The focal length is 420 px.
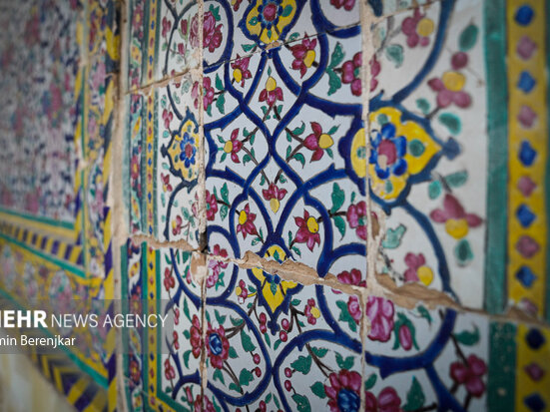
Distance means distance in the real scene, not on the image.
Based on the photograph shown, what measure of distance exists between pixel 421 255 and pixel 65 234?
0.82m

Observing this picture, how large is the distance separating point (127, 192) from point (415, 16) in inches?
19.2

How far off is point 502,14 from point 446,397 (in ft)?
0.87

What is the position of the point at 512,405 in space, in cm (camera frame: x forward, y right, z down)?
(28, 15, 13)

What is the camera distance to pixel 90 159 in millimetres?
750

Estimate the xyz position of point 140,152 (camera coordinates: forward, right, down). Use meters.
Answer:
(0.61, -0.20, -0.08)

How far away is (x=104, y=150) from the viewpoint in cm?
69

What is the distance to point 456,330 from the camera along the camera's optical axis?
298 mm

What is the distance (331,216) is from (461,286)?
0.12 meters

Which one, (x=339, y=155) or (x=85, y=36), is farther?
(x=85, y=36)

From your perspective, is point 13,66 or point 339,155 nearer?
point 339,155

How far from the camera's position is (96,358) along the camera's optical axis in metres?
0.77

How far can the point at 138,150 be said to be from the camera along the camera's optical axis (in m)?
0.61

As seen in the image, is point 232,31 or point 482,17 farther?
point 232,31

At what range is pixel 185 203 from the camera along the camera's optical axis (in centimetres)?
53

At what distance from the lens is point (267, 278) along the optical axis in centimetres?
43

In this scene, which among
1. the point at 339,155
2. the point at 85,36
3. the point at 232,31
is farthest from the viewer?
the point at 85,36

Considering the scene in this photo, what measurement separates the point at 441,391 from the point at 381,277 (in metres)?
0.09

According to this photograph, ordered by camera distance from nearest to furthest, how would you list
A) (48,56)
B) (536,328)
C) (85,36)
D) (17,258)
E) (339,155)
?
(536,328) → (339,155) → (85,36) → (48,56) → (17,258)

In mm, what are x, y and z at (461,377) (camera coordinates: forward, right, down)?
(299, 131, 121)

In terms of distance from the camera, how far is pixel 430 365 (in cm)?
31

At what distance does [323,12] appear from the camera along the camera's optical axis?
1.21 ft

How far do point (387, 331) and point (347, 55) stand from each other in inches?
9.0
